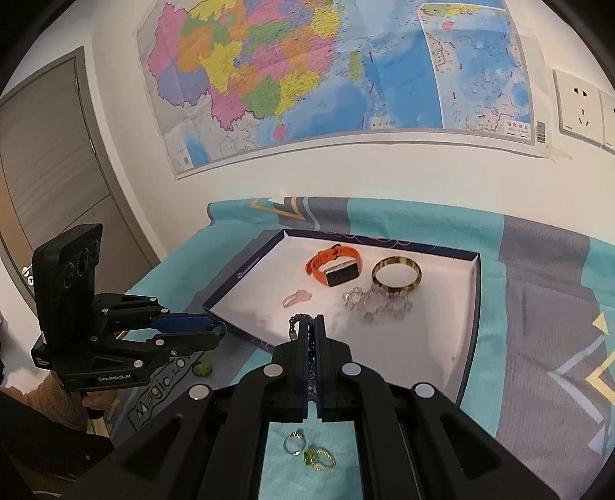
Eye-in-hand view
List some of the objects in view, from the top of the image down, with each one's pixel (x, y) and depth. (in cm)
- orange smart watch: [343, 273]; 28.3 cm
- pink crystal bracelet: [375, 301]; 25.0 cm
- white shallow box: [434, 343]; 19.3 cm
- silver ring: [298, 435]; 16.1 cm

